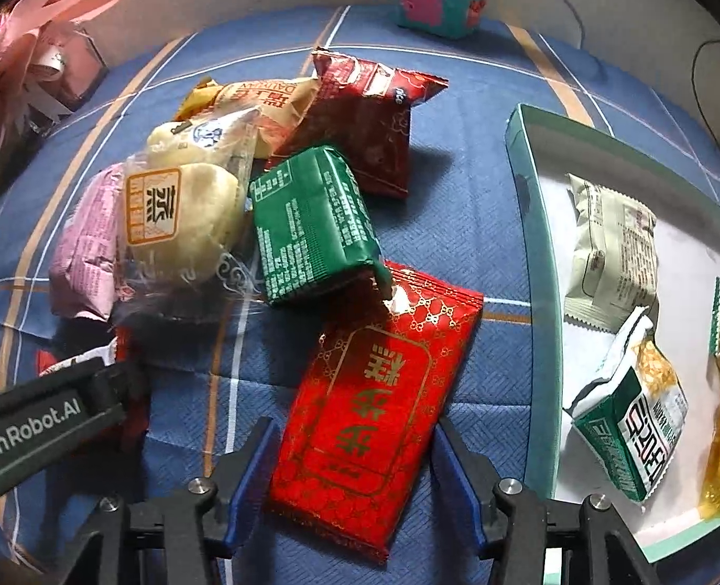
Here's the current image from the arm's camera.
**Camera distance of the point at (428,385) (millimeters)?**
106

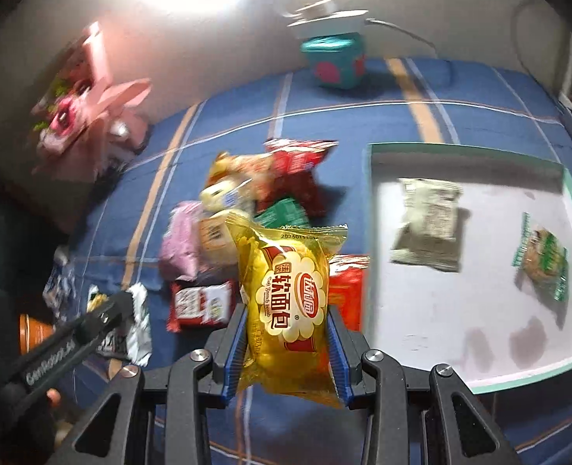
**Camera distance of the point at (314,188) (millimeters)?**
240

